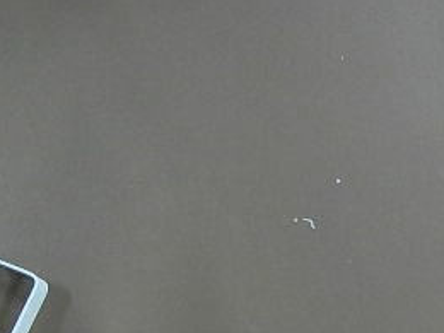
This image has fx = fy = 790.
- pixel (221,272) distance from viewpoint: 387 millimetres
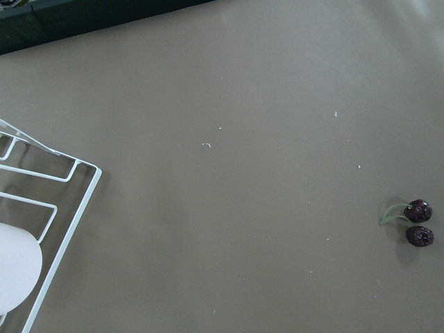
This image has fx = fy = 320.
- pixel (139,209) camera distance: 367 millimetres
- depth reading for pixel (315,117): 403 millimetres
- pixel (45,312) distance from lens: 337 millimetres
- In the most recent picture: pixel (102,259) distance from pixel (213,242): 123 millimetres
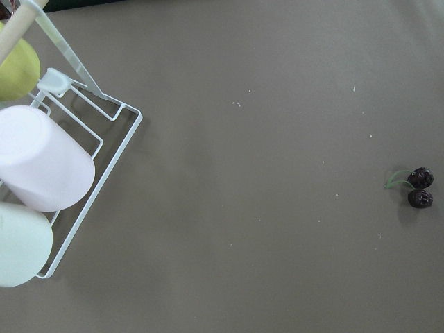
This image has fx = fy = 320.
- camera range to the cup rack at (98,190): 398 millimetres
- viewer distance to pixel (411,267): 394 millimetres
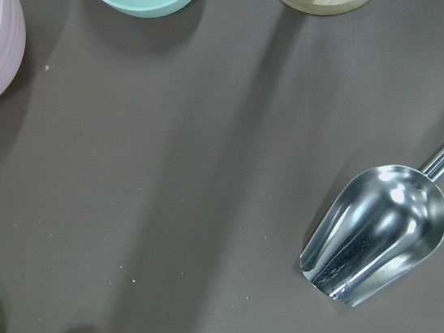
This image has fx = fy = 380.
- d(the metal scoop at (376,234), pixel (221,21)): 270 millimetres
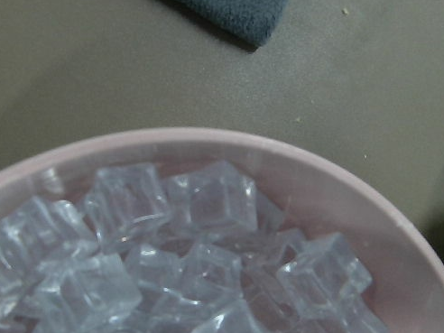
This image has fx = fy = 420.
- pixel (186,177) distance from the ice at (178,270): 37 millimetres
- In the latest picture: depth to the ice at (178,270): 163 millimetres
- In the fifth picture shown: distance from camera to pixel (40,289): 143 millimetres
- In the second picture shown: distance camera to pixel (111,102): 397 millimetres
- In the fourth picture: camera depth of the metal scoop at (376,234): 350 millimetres
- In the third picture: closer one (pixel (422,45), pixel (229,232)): pixel (229,232)
